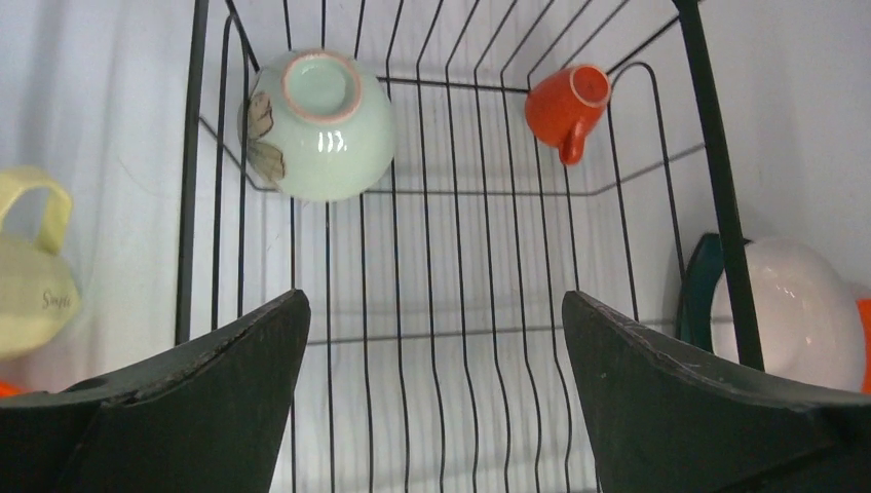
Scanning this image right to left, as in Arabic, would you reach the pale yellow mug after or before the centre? after
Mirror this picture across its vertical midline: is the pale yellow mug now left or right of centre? right
